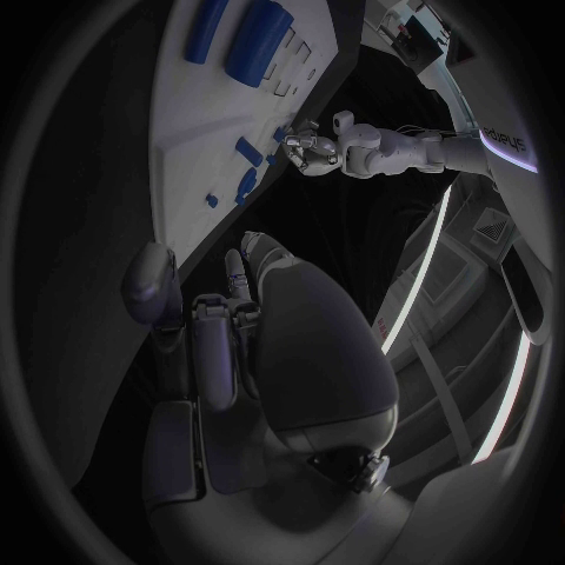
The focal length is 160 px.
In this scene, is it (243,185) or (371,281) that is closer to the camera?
(243,185)

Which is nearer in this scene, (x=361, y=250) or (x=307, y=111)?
(x=307, y=111)

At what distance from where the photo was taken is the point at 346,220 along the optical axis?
93.0cm

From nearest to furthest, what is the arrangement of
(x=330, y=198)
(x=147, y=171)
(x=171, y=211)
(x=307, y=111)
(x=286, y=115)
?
(x=147, y=171) → (x=171, y=211) → (x=286, y=115) → (x=307, y=111) → (x=330, y=198)

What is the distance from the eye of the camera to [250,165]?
0.282 metres

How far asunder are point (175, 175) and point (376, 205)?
1.211m

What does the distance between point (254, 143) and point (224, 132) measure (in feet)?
0.428

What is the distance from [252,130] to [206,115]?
97 millimetres

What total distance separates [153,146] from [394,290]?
527.9 cm

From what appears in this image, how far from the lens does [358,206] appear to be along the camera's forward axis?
3.019 feet

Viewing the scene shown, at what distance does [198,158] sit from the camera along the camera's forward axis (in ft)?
0.391

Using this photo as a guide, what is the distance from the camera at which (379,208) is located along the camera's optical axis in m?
0.973

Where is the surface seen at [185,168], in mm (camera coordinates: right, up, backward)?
(-82, 79, -111)

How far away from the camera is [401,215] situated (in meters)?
1.063

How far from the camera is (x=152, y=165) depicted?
8.6cm

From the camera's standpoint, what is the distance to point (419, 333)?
209.4 centimetres

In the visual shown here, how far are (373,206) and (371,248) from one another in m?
0.253

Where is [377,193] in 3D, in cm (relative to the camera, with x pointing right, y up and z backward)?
(69.5, 50.2, -92.8)

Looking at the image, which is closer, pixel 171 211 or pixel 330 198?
pixel 171 211

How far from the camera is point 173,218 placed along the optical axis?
0.450 feet

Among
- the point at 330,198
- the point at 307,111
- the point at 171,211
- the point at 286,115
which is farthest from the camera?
the point at 330,198

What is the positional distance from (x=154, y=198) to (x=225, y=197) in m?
0.178

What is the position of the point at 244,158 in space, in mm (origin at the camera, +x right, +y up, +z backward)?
(-57, 164, -229)
